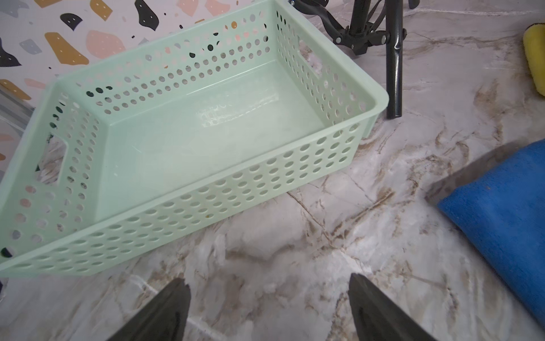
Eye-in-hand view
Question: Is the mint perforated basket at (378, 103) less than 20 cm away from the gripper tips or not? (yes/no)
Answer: Yes

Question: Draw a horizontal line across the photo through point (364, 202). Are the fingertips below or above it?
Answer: Below

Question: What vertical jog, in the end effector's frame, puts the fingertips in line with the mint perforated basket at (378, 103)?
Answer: Up: 6.8 cm

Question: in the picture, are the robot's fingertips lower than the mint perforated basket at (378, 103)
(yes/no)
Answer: Yes

